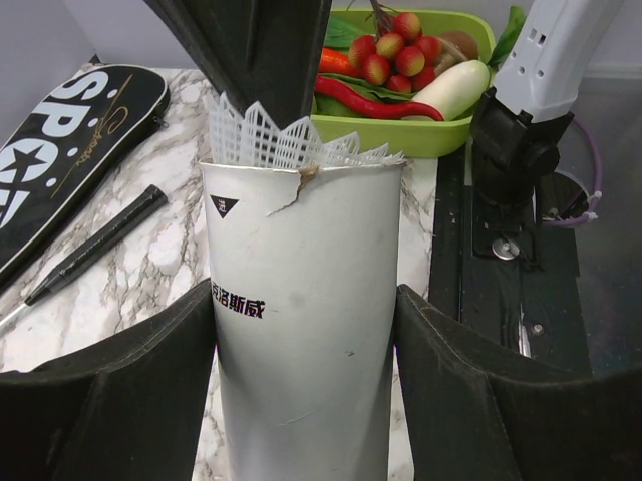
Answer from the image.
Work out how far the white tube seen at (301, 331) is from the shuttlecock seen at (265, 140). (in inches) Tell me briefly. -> Best guess: 2.5 inches.
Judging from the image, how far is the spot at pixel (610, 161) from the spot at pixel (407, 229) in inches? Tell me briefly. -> roughly 11.5 inches
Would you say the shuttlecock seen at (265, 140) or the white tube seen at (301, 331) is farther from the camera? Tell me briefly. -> Probably the shuttlecock.
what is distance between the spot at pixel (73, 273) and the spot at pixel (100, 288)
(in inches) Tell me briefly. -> Around 1.5 inches.
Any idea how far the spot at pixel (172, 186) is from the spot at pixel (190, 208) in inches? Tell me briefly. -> Roughly 2.2 inches.
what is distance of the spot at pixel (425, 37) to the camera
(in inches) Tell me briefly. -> Looks like 21.5 inches.
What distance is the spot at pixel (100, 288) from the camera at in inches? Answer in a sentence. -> It's 19.1 inches away.
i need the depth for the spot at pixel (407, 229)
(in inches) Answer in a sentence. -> That's 19.4 inches.
